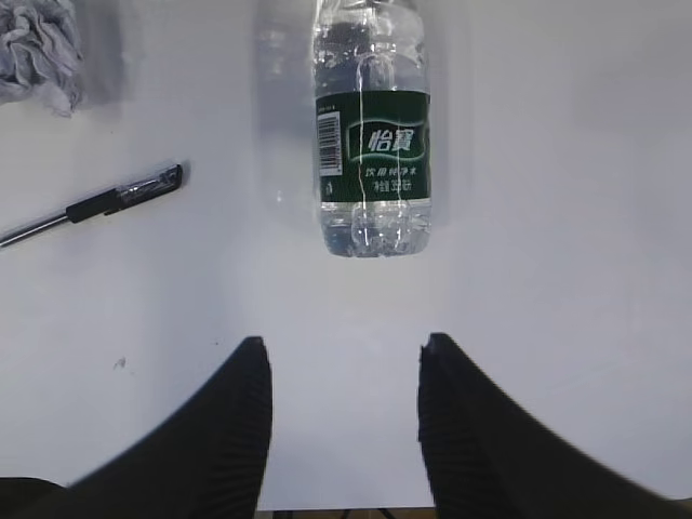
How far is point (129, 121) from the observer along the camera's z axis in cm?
30.7

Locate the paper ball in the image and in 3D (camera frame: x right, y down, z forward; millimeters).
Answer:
(38, 49), at (-156, -96, 269)

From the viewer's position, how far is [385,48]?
259mm

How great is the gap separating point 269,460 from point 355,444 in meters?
0.055

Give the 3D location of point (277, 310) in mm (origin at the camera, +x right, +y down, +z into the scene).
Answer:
(-44, 44, 325)

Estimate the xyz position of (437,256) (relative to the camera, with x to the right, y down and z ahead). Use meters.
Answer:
(0.054, 0.011, 0.328)

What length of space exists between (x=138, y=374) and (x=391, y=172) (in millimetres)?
198

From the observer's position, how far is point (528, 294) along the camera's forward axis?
1.094ft

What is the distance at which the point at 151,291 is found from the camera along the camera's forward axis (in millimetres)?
319

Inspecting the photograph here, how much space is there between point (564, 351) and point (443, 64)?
194 mm

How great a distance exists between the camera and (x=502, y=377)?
339mm

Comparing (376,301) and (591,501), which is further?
(376,301)

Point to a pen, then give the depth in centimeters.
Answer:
[103, 204], 30.4 centimeters

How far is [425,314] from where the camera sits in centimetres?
33.2

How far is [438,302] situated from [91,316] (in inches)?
8.25

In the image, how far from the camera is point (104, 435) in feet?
1.074

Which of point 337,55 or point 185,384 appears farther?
point 185,384

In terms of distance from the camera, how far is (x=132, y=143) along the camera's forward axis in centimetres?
30.8

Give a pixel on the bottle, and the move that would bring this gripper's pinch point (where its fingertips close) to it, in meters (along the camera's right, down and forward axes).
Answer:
[373,130], offset (0.013, -0.079, 0.138)
